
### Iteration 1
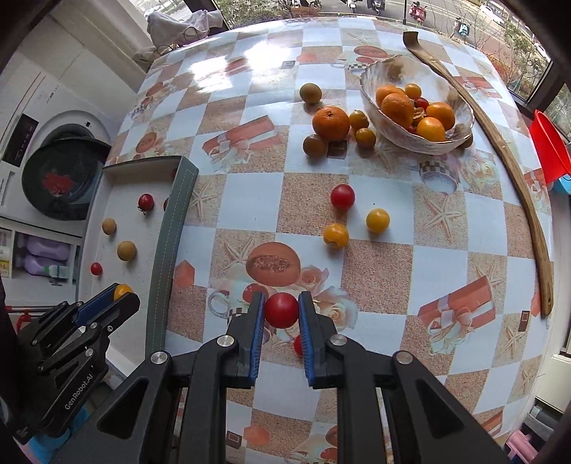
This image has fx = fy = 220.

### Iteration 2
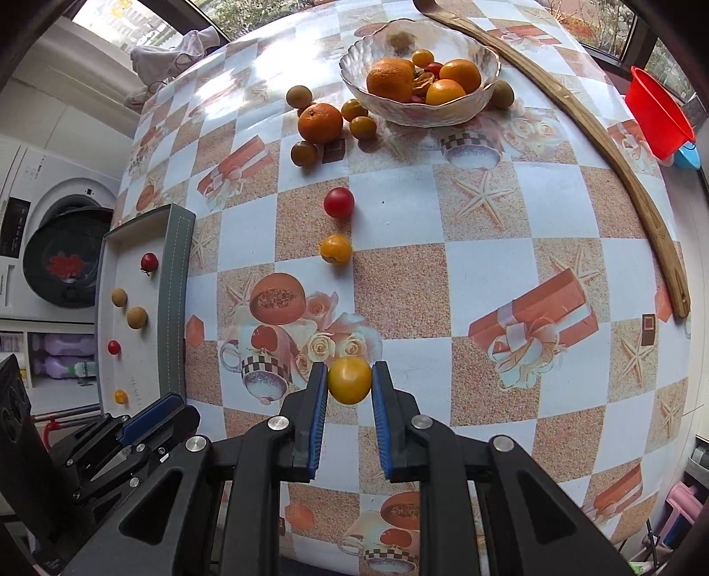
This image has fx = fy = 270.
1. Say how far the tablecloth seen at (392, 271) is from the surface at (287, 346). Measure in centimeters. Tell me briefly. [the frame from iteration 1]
About 11.9 centimetres.
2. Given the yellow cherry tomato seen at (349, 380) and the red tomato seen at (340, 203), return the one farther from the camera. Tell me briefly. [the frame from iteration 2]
The red tomato.
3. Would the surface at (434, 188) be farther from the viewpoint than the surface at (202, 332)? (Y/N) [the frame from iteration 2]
N
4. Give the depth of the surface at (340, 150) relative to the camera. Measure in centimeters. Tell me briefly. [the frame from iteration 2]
Looks like 20.6 centimetres.
